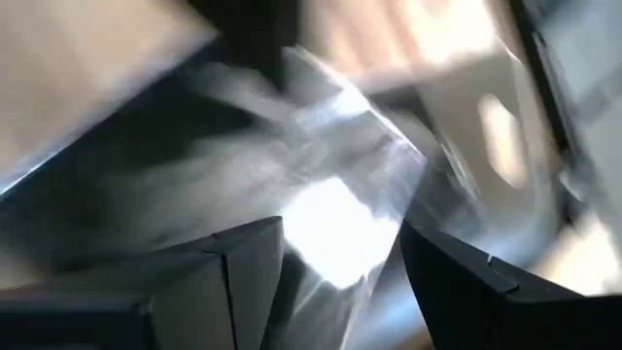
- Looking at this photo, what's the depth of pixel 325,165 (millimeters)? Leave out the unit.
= 241
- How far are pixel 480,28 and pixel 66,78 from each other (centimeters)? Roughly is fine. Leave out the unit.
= 34
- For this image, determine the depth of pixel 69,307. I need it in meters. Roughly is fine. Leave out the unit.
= 0.04
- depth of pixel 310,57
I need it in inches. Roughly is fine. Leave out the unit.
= 9
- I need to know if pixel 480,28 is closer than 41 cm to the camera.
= yes
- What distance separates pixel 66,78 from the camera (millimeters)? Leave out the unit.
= 176
